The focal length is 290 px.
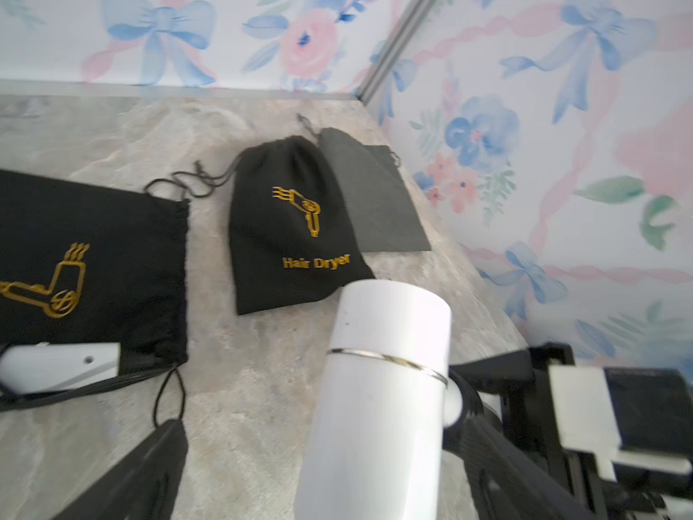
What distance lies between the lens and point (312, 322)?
387 mm

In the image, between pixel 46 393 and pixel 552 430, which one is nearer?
pixel 552 430

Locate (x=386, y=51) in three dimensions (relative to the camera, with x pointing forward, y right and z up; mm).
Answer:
(700, 90, 458)

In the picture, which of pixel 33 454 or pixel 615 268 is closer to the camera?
pixel 33 454

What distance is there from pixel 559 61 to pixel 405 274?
17.28 inches

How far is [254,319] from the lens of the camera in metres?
0.34

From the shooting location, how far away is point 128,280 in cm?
27.1

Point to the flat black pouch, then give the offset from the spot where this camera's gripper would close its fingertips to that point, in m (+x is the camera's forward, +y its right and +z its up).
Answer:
(50, 252), offset (0.160, -0.273, 0.059)

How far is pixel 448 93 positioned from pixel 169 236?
0.64 metres

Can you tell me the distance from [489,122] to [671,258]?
376 mm

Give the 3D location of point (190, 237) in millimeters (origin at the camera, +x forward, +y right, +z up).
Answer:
(343, -192, 26)

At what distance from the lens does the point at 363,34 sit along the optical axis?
24.52 inches

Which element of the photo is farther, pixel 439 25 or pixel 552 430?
pixel 439 25

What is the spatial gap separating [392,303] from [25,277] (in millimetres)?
322

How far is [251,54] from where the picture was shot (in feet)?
1.63

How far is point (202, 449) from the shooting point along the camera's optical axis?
0.26m

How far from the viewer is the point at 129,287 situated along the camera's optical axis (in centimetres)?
26.9

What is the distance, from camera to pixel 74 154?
30.9cm
